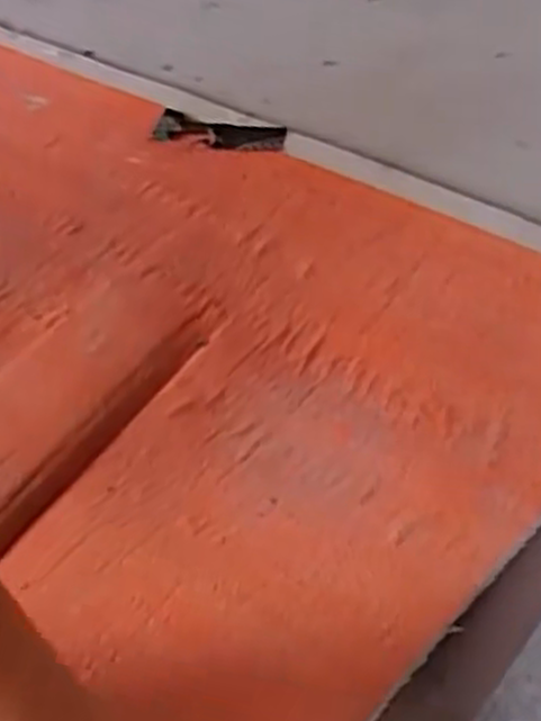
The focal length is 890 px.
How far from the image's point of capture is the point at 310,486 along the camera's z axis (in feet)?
2.186

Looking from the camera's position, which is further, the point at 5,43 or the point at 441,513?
the point at 5,43

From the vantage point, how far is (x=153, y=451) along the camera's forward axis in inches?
28.09

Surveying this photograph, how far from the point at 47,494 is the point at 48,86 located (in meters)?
0.620

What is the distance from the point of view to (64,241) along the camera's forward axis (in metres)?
0.878

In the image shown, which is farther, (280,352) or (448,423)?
(280,352)

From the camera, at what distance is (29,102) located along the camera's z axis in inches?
43.36

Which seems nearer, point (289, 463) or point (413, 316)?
point (289, 463)

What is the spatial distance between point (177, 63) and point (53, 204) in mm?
311

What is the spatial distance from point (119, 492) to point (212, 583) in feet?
0.396

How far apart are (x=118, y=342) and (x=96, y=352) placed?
21mm

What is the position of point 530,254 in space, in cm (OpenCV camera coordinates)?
(24.5, -9.9, 82.3)

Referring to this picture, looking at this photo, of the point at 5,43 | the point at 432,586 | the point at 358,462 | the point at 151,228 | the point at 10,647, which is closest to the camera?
the point at 10,647

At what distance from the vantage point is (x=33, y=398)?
0.761 m

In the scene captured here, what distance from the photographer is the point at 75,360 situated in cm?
78.6

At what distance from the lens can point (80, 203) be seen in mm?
957

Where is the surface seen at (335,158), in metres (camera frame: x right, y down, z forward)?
(0.072, -0.222, 0.968)

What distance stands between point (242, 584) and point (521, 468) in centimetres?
22.3

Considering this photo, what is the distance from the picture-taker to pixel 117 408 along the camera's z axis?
28.89 inches

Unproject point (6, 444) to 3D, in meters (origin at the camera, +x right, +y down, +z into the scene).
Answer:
(-0.213, 0.068, 0.728)

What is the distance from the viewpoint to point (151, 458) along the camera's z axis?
2.324ft

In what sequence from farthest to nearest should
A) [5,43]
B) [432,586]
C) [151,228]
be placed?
[5,43] → [151,228] → [432,586]

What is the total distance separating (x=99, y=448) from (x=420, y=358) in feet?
0.909
